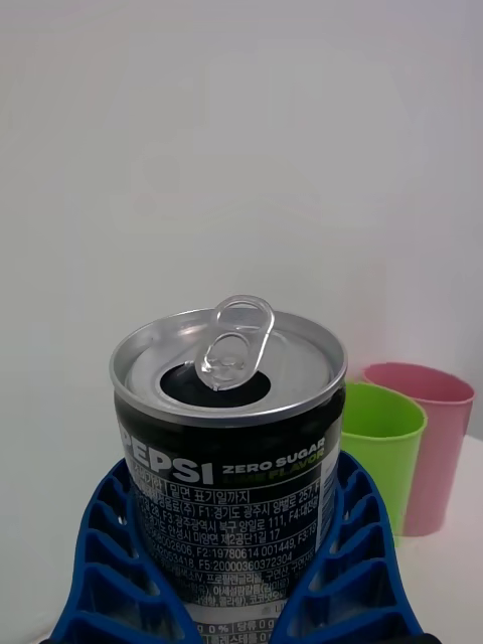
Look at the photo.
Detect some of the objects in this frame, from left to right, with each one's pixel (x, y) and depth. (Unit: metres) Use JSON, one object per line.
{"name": "green plastic cup", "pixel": [382, 429], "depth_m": 0.554}
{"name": "pink plastic cup", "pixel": [447, 400], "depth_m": 0.628}

